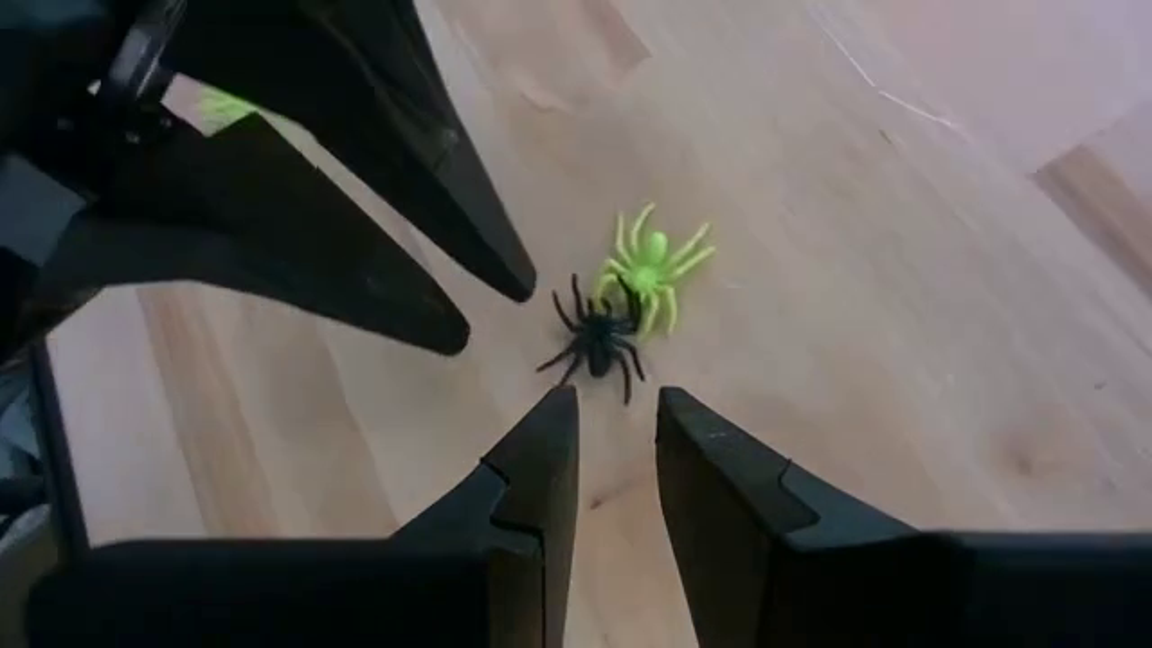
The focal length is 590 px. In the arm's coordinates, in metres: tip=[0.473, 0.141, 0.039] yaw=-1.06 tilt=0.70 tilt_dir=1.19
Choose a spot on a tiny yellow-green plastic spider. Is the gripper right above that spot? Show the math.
Tiny yellow-green plastic spider: pixel (650, 269)
Spot straight below the gripper: (685, 420)
Gap right in the picture ≈ -0.007 m
Gap up in the picture ≈ 0.037 m
Picture right, in the arm's axes = (cos(yaw), sin(yaw)) = (cos(-1.06), sin(-1.06)) = (0.489, -0.872)
Picture up, in the arm's axes = (-sin(yaw), cos(yaw)) = (0.872, 0.489)
Move = gap right * picture right + gap up * picture up = -0.007 * (0.489, -0.872) + 0.037 * (0.872, 0.489) = (0.029, 0.024) m
New position = tip + move = (0.473, 0.141) + (0.029, 0.024) = (0.502, 0.165) m
Distance to move = sqrt(0.029^2 + 0.024^2) = 0.038 m
Lined up (within 0.02 m)? 0.038 >= 0.02, so no
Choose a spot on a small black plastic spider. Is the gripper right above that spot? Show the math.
Small black plastic spider: pixel (598, 344)
Spot straight below the gripper: (685, 420)
Gap right in the picture ≈ -0.021 m
Gap up in the picture ≈ 0.019 m
Picture right, in the arm's axes = (cos(yaw), sin(yaw)) = (cos(-1.06), sin(-1.06)) = (0.489, -0.872)
Picture up, in the arm's axes = (-sin(yaw), cos(yaw)) = (0.872, 0.489)
Move = gap right * picture right + gap up * picture up = -0.021 * (0.489, -0.872) + 0.019 * (0.872, 0.489) = (0.006, 0.028) m
New position = tip + move = (0.473, 0.141) + (0.006, 0.028) = (0.479, 0.169) m
Distance to move = sqrt(0.006^2 + 0.028^2) = 0.029 m
Lined up (within 0.02 m)? 0.029 >= 0.02, so no
